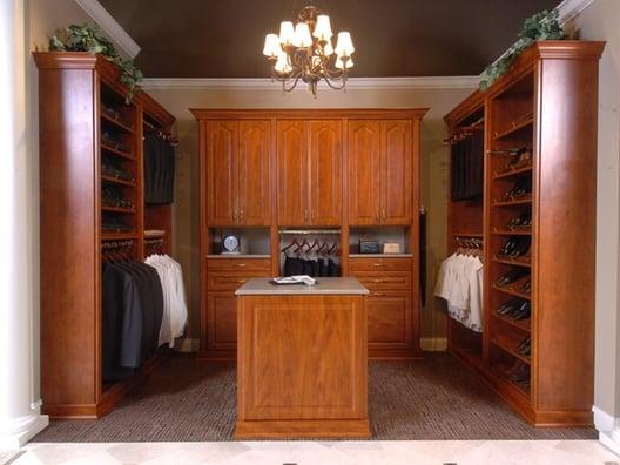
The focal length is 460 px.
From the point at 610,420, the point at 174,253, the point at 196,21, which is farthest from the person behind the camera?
the point at 174,253

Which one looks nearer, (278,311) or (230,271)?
(278,311)

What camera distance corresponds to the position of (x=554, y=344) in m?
3.09

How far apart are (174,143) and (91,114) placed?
1.81 metres

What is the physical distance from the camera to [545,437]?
2990 millimetres

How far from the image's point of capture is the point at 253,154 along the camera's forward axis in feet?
15.9

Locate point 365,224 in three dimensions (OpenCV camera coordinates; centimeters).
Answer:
(59, -8, 486)

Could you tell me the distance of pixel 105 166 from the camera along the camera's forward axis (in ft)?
12.5

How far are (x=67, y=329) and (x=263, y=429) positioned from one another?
156 centimetres

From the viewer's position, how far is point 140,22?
427 cm

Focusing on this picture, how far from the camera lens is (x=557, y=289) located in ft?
10.2

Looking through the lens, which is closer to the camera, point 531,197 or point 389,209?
point 531,197

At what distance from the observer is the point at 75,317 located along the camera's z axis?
3282mm

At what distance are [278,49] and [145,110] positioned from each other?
6.10 ft

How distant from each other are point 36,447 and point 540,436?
10.7 ft

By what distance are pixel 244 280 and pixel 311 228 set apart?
98 centimetres

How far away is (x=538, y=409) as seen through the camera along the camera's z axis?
312 cm

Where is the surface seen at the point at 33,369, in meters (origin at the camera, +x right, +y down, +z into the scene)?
(-1.92, 0.95, 3.22)

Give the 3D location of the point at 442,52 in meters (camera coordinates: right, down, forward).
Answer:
(1.34, -1.82, 4.63)

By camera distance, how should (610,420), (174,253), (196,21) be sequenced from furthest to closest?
(174,253) > (196,21) > (610,420)

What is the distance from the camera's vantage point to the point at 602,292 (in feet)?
9.96

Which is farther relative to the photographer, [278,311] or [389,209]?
[389,209]

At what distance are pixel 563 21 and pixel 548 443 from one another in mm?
3043
